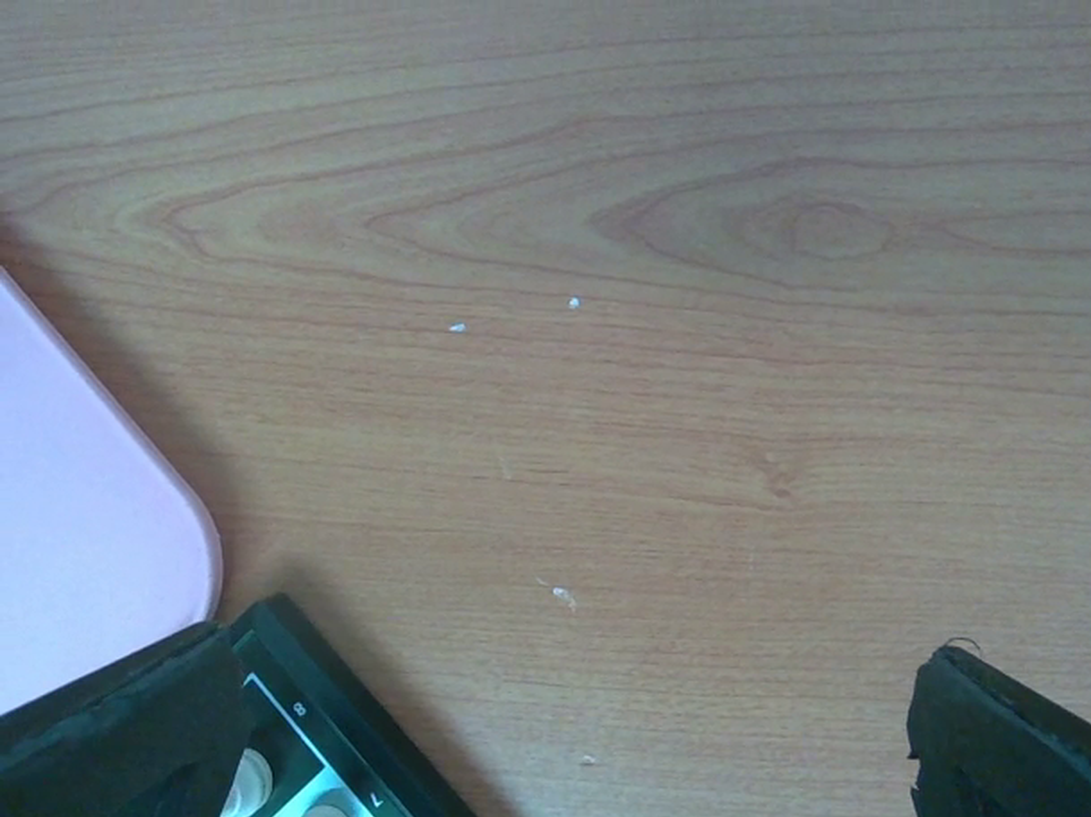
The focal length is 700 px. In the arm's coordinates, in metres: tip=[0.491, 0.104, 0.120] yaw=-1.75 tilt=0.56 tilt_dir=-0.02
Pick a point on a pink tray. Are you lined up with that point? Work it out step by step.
Pink tray: at (110, 547)
Going straight down, the gripper lands at: (618, 584)
Error right in the image ≈ -0.156 m
Error up in the image ≈ 0.007 m
Image right, in the arm's axes = (cos(yaw), sin(yaw)) = (cos(-1.75), sin(-1.75)) = (-0.178, -0.984)
Image up, in the arm's axes = (-sin(yaw), cos(yaw)) = (0.984, -0.178)
Move = error right × image right + error up × image up = -0.156 × (-0.178, -0.984) + 0.007 × (0.984, -0.178) = (0.035, 0.152) m
Target = tip + move = (0.491, 0.104) + (0.035, 0.152) = (0.526, 0.256) m
Length of the move = √(0.035² + 0.152²) = 0.156 m
Lined up (within 0.02 m)? 0.156 ≥ 0.02, so no
